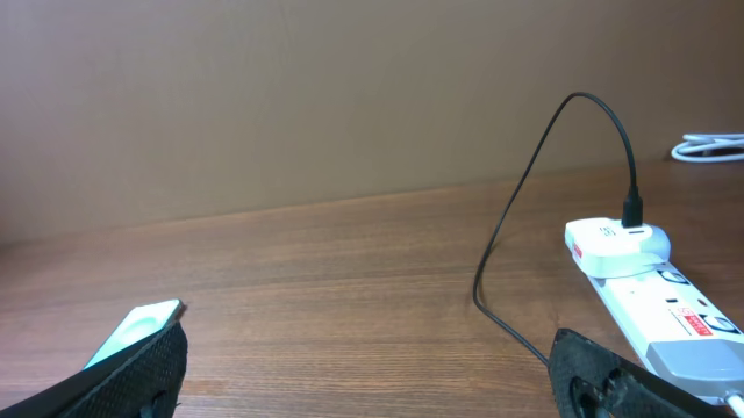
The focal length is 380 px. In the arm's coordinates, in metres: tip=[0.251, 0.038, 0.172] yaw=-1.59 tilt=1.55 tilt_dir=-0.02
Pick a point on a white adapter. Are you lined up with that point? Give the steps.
White adapter: at (616, 251)
Where the gripper would land if it went straight down: below the picture
Gap right in the picture ≈ 0.183 m
Gap up in the picture ≈ 0.196 m
Picture right, in the arm's axes = (cos(yaw), sin(yaw)) = (cos(-1.59), sin(-1.59)) = (-0.019, -1.000)
Picture up, in the arm's axes = (-sin(yaw), cos(yaw)) = (1.000, -0.019)
Move = gap right × picture right + gap up × picture up = 0.183 × (-0.019, -1.000) + 0.196 × (1.000, -0.019) = (0.193, -0.187) m
Target = tip + move = (0.251, 0.038) + (0.193, -0.187) = (0.444, -0.149) m
Distance to move = √(0.193² + (-0.187)²) = 0.269 m
Lined up (within 0.02 m)? 0.269 ≥ 0.02, so no
